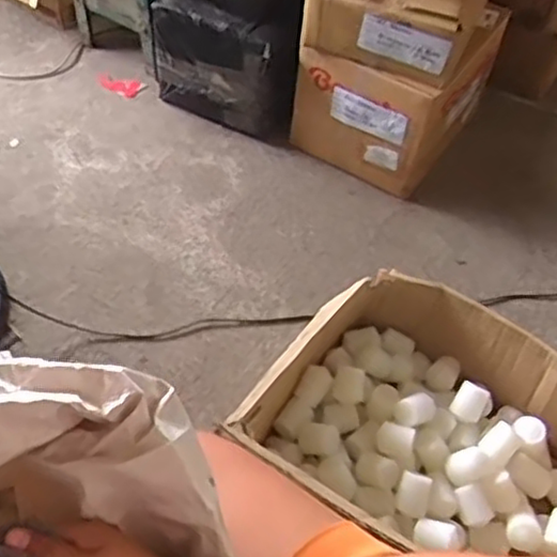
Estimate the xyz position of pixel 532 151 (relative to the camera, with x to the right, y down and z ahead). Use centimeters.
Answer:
(59.0, -29.6, 165.7)

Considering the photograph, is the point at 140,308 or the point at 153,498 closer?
the point at 153,498

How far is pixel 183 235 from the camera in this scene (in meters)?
1.43

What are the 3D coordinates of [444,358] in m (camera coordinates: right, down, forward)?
(0.222, 0.106, 0.983)

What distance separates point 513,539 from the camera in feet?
2.81

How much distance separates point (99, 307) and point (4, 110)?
619mm

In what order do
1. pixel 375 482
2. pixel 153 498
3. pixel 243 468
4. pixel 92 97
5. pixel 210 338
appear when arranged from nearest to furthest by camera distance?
pixel 153 498, pixel 243 468, pixel 375 482, pixel 210 338, pixel 92 97

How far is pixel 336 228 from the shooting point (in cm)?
148.7

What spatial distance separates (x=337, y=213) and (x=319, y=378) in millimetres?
648

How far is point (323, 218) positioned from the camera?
1.50 metres

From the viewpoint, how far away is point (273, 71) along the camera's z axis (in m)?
1.46

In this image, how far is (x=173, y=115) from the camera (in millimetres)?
1639

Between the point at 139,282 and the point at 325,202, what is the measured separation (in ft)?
1.46

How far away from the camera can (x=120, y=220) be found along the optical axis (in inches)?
56.71

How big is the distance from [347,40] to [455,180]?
1.288ft

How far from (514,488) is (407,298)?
0.26 m

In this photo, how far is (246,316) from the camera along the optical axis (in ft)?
4.35

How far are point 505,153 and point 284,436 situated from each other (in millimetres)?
983

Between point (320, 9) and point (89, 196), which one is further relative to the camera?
point (89, 196)

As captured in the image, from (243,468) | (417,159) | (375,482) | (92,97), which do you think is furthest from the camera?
(92,97)

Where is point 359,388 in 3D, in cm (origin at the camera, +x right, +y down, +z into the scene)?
(10.2, 13.7, 91.9)

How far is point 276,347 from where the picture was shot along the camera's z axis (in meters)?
1.28

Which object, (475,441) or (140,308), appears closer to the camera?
(475,441)
